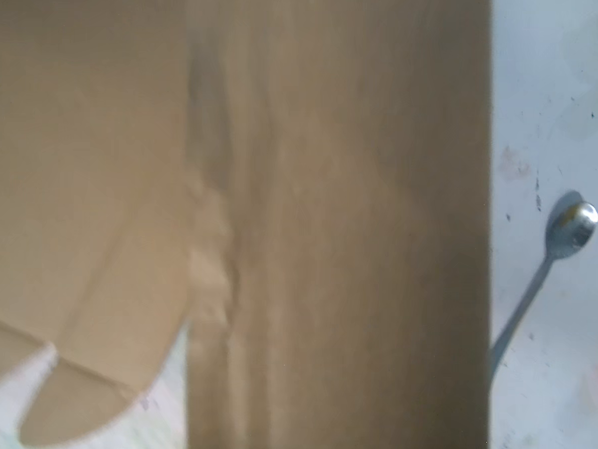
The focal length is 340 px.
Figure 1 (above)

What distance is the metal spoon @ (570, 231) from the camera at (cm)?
Depth: 24.9 centimeters.
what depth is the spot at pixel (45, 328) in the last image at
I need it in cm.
Estimated at 18.7 centimeters.
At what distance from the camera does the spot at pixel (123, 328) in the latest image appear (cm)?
Around 19.2 centimeters.
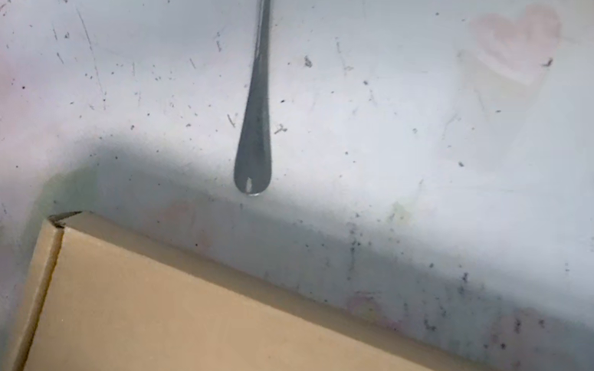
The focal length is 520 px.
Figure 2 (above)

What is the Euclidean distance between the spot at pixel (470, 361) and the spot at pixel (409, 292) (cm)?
Around 3.7 centimeters, point to point.
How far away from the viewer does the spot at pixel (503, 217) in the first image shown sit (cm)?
Somewhere near 24.8 centimeters.
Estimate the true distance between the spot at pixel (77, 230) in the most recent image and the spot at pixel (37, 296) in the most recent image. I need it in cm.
2.9 centimeters or so.
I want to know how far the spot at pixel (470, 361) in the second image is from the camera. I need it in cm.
26.4 centimeters, roughly.
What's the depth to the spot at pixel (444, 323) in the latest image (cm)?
26.3 centimeters.
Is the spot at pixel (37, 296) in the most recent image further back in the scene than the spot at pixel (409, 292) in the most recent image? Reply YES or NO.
NO
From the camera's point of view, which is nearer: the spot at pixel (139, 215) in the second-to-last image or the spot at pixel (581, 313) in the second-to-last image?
The spot at pixel (139, 215) in the second-to-last image is closer to the camera.
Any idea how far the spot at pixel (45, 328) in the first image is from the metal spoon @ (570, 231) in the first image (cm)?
Estimated: 35.5 centimeters.
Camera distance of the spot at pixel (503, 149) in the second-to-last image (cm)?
25.3 centimeters from the camera.
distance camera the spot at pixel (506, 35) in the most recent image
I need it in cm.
I'd say 26.6 centimeters.
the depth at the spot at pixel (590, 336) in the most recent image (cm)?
That's 27.0 centimeters.
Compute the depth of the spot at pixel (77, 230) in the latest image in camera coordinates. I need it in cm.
19.3 centimeters.
